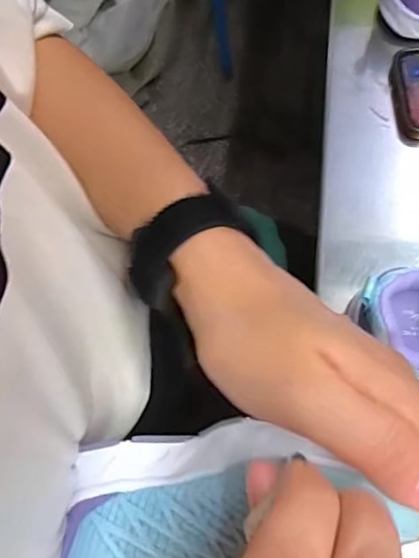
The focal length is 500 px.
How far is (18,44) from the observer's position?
251 mm

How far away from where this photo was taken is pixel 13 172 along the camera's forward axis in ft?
0.679

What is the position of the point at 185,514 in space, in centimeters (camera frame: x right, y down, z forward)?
(-0.5, 8.2, 20.3)

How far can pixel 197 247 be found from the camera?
0.208 meters

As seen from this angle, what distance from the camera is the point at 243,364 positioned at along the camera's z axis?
0.588 feet

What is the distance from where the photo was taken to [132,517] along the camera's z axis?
21.7cm

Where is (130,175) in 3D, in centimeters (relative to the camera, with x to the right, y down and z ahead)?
(-3.5, -5.2, 24.9)

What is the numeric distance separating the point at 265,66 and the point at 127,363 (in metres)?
1.228

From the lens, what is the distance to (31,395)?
0.211 m

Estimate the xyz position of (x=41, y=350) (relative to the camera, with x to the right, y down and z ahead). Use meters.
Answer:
(-0.060, 0.024, 0.216)

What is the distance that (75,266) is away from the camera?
226 millimetres

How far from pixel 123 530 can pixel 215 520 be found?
0.135ft

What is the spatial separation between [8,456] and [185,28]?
4.477 feet

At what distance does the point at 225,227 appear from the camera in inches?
8.46

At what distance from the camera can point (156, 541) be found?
0.208m

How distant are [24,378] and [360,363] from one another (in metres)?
0.121
